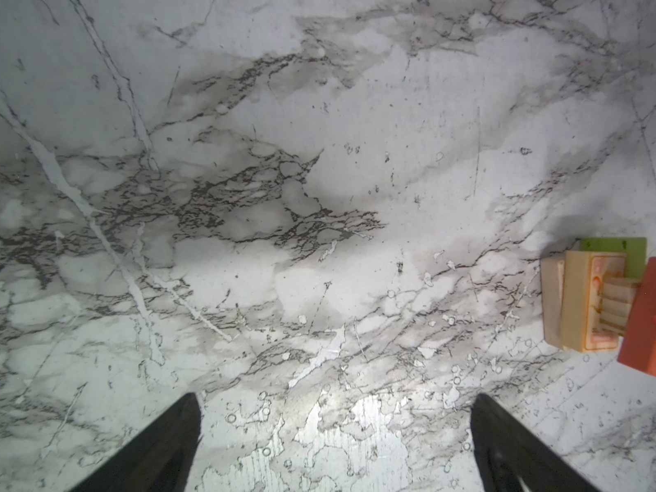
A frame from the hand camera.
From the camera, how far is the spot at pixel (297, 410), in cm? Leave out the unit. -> 17.4
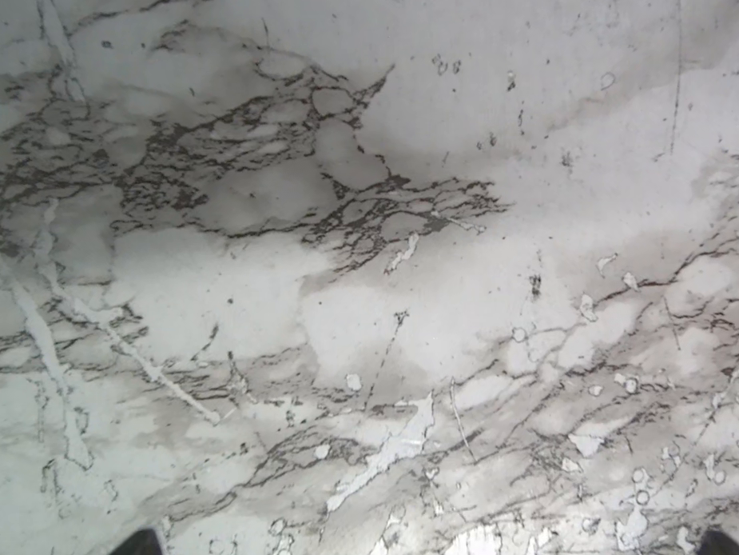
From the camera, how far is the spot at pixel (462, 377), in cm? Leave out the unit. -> 18.5
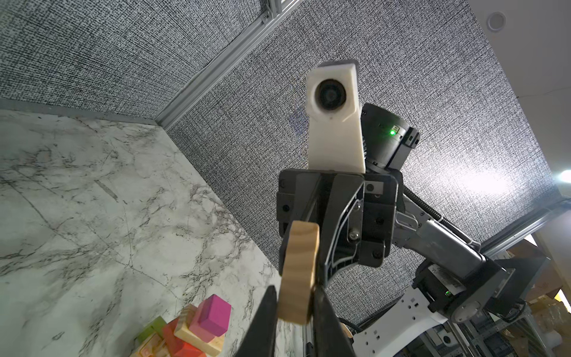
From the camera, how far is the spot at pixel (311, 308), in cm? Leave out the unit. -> 8.4
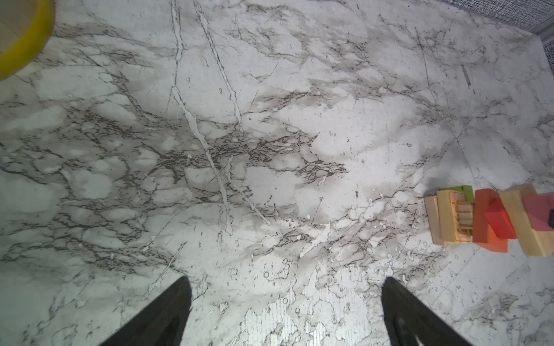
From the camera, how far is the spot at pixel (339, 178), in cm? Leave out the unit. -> 23.7
